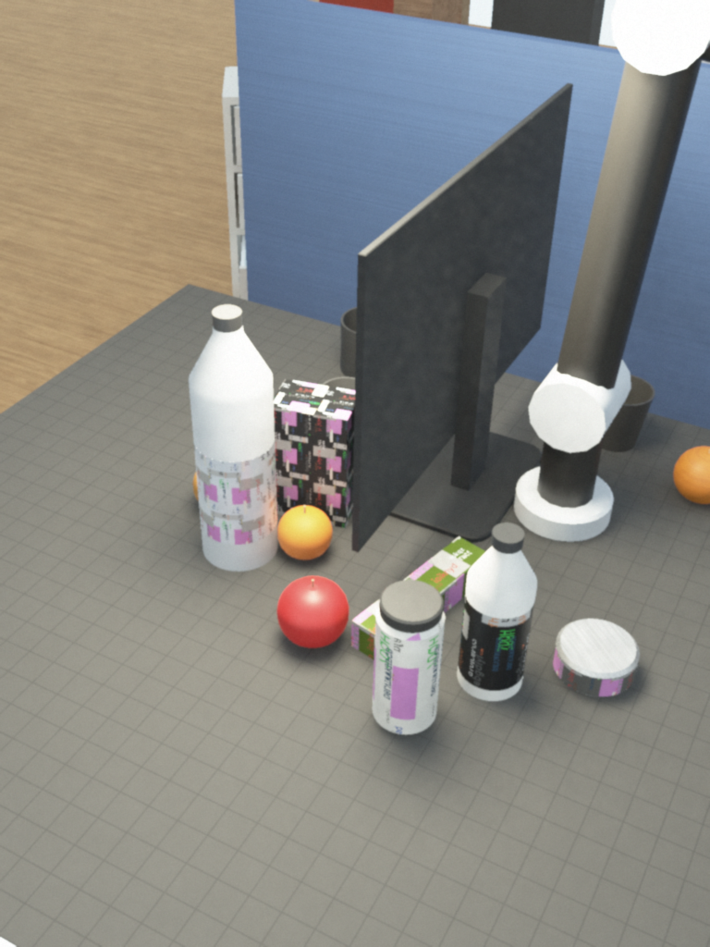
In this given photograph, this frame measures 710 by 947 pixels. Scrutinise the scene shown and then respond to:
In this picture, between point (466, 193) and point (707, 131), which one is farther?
point (707, 131)

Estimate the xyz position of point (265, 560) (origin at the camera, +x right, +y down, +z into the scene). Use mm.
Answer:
(-103, 101, 1275)

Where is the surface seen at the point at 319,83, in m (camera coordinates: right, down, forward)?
(-0.056, -0.614, 1.739)

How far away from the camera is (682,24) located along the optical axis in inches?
37.60

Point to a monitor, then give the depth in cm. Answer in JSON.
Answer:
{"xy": [454, 337], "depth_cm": 123.6}

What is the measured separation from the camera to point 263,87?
70.50 inches

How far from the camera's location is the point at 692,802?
1.02 metres

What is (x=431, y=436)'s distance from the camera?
4.159 feet

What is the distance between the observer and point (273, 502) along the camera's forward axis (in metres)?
1.24

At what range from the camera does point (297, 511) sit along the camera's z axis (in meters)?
1.26

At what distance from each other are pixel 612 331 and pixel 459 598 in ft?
1.10

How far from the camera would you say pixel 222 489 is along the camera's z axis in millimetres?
1197

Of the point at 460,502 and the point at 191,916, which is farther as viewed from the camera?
the point at 460,502

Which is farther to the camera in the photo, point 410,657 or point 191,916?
point 410,657

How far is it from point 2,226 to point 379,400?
9.436 feet

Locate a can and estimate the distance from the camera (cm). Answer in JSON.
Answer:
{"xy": [595, 657], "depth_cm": 111.8}

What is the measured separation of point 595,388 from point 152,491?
559 millimetres

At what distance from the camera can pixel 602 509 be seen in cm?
131.4

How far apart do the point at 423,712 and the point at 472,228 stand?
20.14 inches
